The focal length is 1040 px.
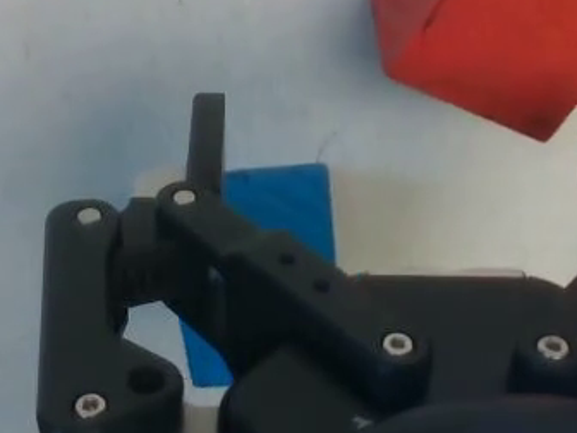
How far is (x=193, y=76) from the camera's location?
12.51 inches

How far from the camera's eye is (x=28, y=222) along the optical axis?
0.353 m

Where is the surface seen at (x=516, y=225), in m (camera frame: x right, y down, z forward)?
(0.078, 0.003, 0.361)

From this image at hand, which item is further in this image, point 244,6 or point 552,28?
point 244,6

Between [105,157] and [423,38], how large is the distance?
0.409 ft

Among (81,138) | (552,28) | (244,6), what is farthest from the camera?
(81,138)

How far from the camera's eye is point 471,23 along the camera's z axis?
0.252 metres

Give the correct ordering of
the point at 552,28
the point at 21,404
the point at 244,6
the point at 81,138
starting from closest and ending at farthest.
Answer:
the point at 552,28, the point at 244,6, the point at 81,138, the point at 21,404

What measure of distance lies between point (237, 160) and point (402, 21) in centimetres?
9.1

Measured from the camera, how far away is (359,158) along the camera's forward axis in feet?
1.115

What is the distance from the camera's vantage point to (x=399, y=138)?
0.335 metres

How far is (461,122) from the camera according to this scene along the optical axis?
1.090 ft

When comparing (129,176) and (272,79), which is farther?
(129,176)

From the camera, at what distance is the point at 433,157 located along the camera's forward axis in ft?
1.116

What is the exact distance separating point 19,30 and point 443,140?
135 millimetres

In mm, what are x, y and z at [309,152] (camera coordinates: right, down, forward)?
(7, -21, 338)

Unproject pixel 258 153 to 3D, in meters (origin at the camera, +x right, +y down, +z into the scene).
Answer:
(-0.010, -0.020, 0.337)

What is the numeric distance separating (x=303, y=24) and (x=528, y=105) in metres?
0.074

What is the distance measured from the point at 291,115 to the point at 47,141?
0.078 m

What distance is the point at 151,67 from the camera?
31.6 cm

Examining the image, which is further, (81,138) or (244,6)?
(81,138)

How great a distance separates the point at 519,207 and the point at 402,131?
5.3 cm

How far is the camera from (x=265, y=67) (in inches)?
12.46
